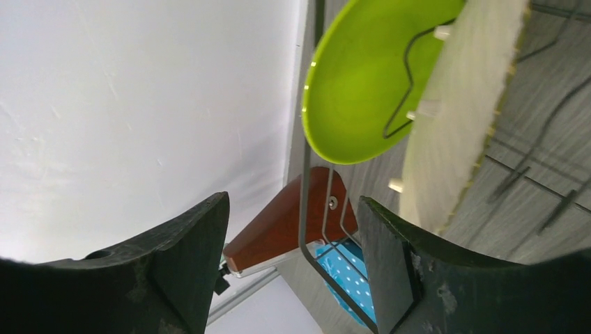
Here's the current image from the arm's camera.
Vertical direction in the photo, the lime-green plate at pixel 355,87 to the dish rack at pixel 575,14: up.
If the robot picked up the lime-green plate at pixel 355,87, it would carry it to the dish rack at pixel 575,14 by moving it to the right in the frame.
